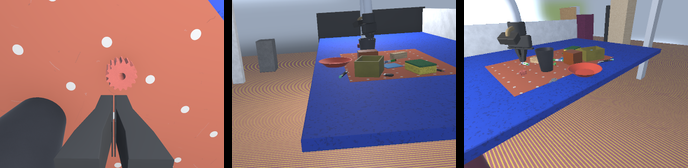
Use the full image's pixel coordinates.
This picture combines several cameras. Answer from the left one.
Find the distance between the cup near 31,134 and the camera. [centimeters] -> 11.0
The cup near 31,134 and the gear near 121,77: distance? [centimeters] -> 8.7
Is the separation between the gear near 121,77 and the camera under 7 centimetres? True or false? -> false
